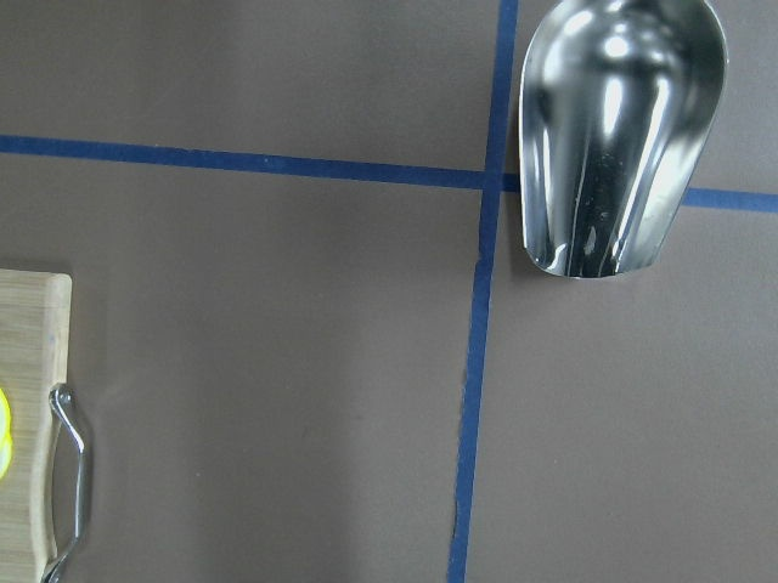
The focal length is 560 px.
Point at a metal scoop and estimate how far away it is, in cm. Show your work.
Location: (619, 135)
Endpoints: (518, 139), (706, 139)
Size in pixels = 706 - 518 = 188 px
Physical size ~ 9.4 cm
Depth = focal length * physical size / size in pixels = 560 * 9.4 / 188 = 28.0 cm
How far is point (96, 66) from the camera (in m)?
0.316
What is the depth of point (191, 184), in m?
0.319
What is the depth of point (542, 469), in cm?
32.3
